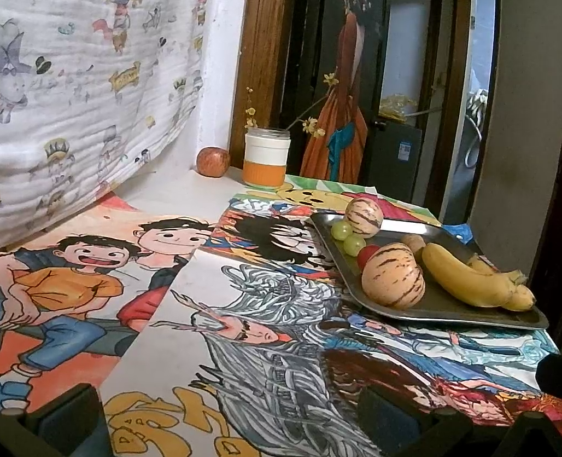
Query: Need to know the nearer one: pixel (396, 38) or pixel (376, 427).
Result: Checking pixel (396, 38) against pixel (376, 427), the one with less depth is pixel (376, 427).
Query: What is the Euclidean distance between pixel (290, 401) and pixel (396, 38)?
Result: The 3D distance between pixel (290, 401) and pixel (396, 38) comes to 278.9 centimetres.
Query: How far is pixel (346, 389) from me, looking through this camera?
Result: Seen from the camera, pixel (346, 389) lies at a depth of 19.3 centimetres.
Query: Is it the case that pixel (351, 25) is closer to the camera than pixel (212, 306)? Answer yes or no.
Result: No
